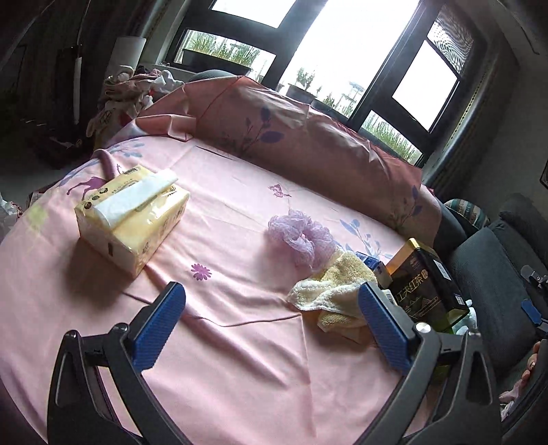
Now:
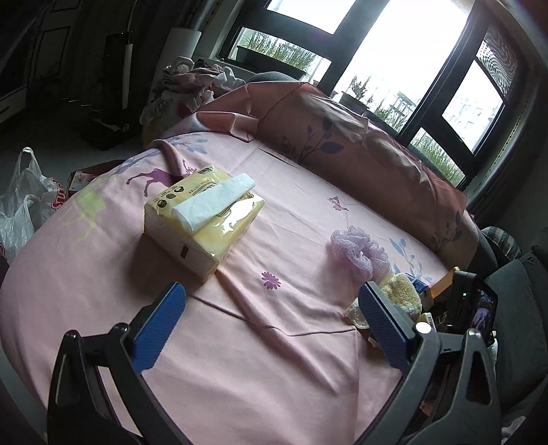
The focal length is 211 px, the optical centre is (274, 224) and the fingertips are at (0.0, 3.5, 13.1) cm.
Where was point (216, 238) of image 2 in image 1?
[135, 232]
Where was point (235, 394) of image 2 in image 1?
[170, 389]
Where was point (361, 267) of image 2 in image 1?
[299, 249]
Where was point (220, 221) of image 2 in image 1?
[140, 215]
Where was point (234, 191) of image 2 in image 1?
[154, 186]
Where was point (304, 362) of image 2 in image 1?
[241, 354]
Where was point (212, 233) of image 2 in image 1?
[130, 227]
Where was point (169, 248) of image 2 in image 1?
[100, 248]
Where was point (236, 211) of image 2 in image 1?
[157, 205]
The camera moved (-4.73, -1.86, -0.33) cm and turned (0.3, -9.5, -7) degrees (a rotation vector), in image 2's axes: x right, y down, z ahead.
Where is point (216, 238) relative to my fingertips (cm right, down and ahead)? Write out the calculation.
In image 1: (135, 232)
Lens distortion: too large to triangulate
Estimated depth ≈ 18.2 cm
Right of the camera = (x − centre x) × depth ÷ focal length = (216 − 274) × 18.2 ÷ 211 = -5.0 cm
Down from the camera = (y − centre y) × depth ÷ focal length = (238 − 224) × 18.2 ÷ 211 = 1.2 cm
Offset = (right, down, depth) − fingertips = (-5.0, 1.2, 18.2) − (0.0, 3.5, 13.1) = (-5.0, -2.3, 5.1) cm
Between the fingers? no
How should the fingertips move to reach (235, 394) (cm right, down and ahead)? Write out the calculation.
In image 1: (170, 389)
Lens distortion: too large to triangulate
Estimated depth ≈ 13.0 cm
Right of the camera ≈ -3.3 cm
Down from the camera ≈ 14.1 cm
Offset = (right, down, depth) − fingertips = (-3.3, 14.1, 13.0) − (0.0, 3.5, 13.1) = (-3.3, 10.6, -0.1) cm
Between the fingers? no
